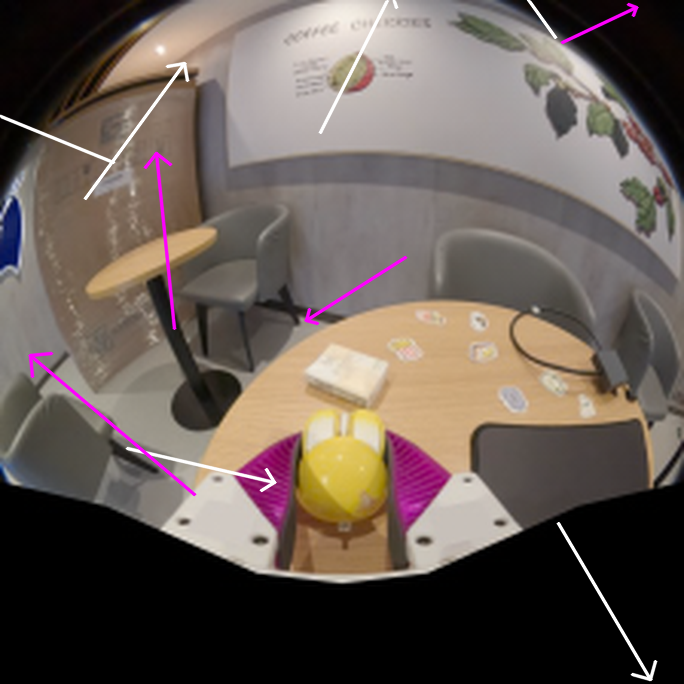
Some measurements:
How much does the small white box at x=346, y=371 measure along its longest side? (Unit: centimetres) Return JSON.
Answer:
{"answer_cm": 7.1}
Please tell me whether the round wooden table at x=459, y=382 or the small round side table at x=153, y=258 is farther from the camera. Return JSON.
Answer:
{"answer": "small round side table"}
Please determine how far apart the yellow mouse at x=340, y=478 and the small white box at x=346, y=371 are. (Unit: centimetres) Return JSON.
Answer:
{"answer_cm": 13.1}
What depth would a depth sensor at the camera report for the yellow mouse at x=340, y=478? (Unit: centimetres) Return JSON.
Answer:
{"answer_cm": 11.6}
